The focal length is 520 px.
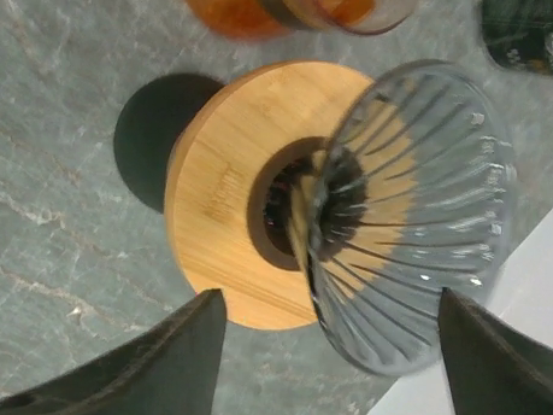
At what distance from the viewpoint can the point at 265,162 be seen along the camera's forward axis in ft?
0.687

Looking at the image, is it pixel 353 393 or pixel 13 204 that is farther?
pixel 353 393

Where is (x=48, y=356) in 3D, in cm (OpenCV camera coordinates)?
(-14.4, 9.6, 34.4)

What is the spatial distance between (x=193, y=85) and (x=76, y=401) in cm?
26.2

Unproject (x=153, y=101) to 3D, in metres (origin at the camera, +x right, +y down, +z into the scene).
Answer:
(-0.067, -0.058, 0.303)

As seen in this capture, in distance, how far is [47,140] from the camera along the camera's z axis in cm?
30.7

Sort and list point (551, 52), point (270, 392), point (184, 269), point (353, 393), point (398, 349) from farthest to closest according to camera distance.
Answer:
point (353, 393) > point (270, 392) > point (551, 52) > point (184, 269) > point (398, 349)

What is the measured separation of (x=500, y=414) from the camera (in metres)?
0.088

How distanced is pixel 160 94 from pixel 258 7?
0.256ft

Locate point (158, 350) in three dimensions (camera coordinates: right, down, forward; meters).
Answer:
(-0.022, 0.027, 0.100)

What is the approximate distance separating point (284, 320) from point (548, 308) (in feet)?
1.411

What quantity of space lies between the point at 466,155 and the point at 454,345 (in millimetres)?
99

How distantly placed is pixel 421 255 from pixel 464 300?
93 mm

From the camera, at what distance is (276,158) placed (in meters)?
0.211

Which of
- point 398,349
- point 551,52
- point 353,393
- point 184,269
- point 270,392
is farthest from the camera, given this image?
point 353,393

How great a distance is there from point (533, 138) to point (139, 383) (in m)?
0.528

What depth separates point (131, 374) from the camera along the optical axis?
8.8 cm

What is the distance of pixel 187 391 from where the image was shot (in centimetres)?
11.1

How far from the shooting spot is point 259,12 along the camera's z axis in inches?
10.60

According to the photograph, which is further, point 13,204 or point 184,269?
point 13,204

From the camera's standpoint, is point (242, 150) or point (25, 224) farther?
point (25, 224)

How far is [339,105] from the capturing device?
21.8cm

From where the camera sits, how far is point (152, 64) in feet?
1.055
